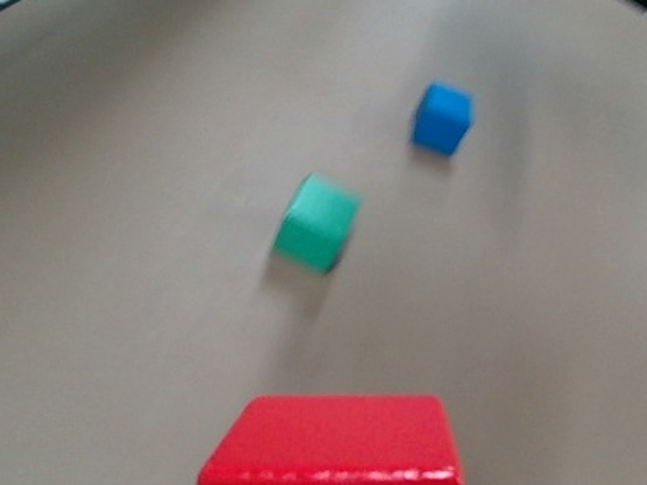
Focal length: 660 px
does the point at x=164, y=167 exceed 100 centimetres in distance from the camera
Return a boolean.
false

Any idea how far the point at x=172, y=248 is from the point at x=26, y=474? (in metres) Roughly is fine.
I'd say 0.19 metres.

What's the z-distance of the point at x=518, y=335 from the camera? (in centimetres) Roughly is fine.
Its depth is about 57 centimetres.

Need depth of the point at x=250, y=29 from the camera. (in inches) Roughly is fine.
Its depth is about 29 inches.

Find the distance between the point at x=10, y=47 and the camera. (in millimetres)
Somewhere near 588 millimetres.

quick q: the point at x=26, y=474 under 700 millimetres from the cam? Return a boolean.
true

